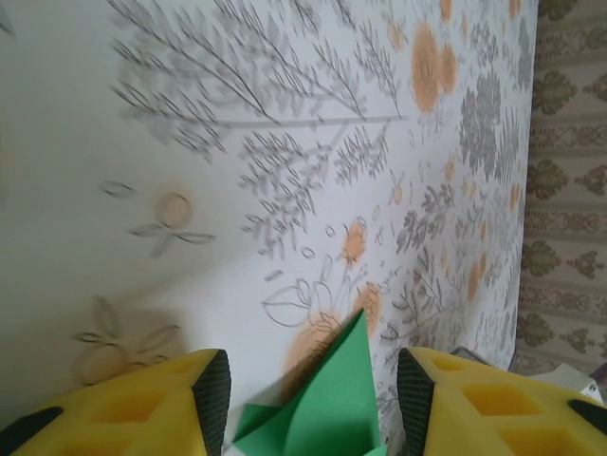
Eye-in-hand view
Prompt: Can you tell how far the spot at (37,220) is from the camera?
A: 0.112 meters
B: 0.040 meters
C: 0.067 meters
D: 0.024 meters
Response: C

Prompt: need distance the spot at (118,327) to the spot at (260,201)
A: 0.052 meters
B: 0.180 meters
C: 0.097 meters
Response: A

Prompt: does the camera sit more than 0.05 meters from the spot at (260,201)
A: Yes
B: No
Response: A

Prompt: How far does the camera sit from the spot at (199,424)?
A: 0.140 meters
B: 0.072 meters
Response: B

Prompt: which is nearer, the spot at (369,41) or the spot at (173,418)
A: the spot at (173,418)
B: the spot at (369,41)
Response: A

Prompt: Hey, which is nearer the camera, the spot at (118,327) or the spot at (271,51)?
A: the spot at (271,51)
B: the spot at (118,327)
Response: B

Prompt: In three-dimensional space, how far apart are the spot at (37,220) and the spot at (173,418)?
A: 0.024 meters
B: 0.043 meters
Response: B

